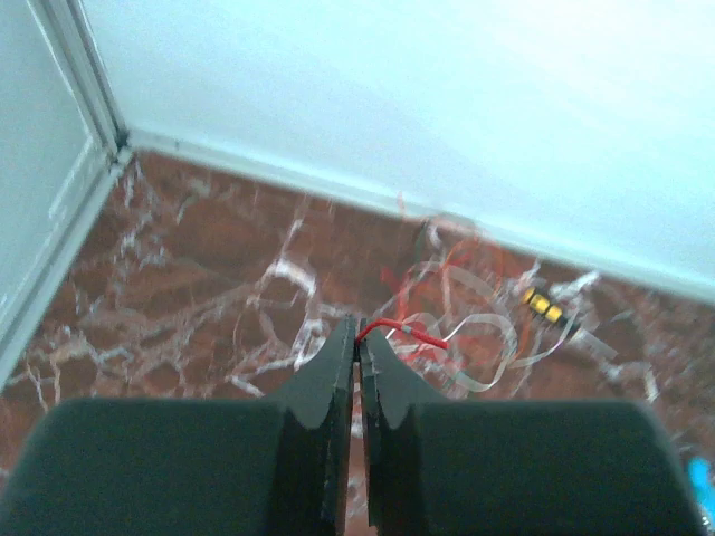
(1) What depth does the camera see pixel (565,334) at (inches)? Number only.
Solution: 22.6
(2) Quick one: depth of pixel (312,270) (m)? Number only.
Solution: 0.533
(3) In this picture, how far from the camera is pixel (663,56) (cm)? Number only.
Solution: 36.8
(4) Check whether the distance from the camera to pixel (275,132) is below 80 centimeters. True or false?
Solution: True
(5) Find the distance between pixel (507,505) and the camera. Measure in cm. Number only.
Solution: 3.0
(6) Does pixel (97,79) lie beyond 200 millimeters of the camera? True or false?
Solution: True
